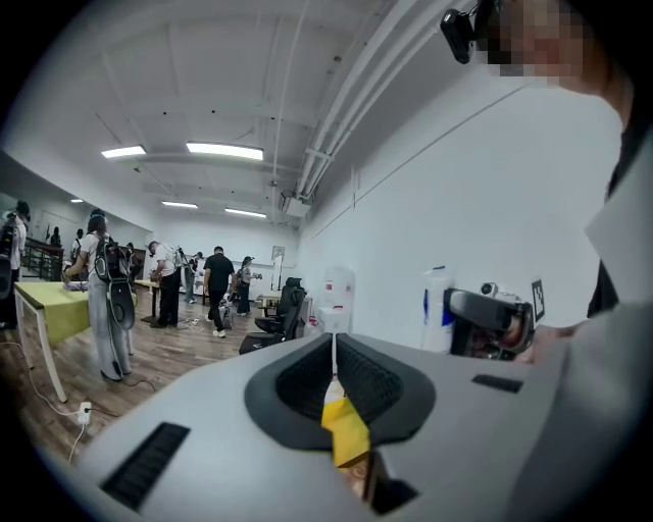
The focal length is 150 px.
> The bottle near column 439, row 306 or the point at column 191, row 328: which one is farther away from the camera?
the point at column 191, row 328
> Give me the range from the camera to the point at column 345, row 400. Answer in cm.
about 39.5 centimeters
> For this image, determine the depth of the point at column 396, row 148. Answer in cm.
about 118.4 centimeters
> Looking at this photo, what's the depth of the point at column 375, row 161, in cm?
about 148.9 centimeters
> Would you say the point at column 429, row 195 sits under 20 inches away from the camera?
no
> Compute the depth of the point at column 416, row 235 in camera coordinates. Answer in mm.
about 978 millimeters
